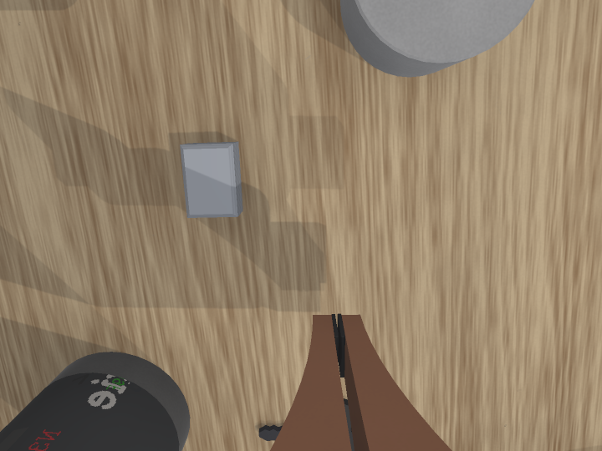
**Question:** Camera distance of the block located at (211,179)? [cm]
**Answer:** ~14.1 centimetres

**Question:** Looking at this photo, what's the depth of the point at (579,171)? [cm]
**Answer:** ~14.9 centimetres

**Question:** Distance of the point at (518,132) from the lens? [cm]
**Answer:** ~14.6 centimetres

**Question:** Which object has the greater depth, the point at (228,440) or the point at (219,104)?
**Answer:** The point at (228,440)

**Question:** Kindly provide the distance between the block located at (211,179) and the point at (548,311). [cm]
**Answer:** ~13.7 centimetres

